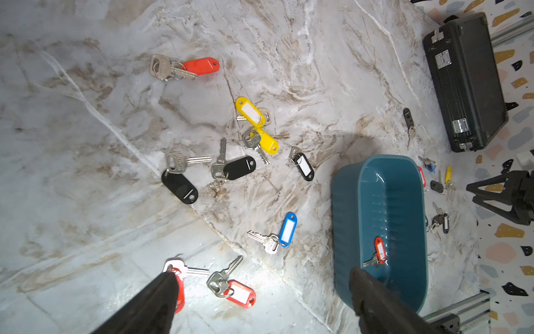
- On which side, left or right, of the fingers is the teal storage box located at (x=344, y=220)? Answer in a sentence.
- The side of the gripper that the teal storage box located at (x=344, y=220) is on is the right.
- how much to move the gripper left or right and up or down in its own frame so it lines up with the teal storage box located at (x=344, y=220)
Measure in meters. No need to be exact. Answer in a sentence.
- Aligning the claw with the teal storage box located at (x=344, y=220) in the gripper's own frame takes 0.12 m right and 0.10 m down.
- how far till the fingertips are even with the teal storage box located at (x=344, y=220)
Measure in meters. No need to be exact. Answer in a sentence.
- The forward offset of the teal storage box located at (x=344, y=220) from the gripper's fingertips along the gripper's axis is 0.17 m.
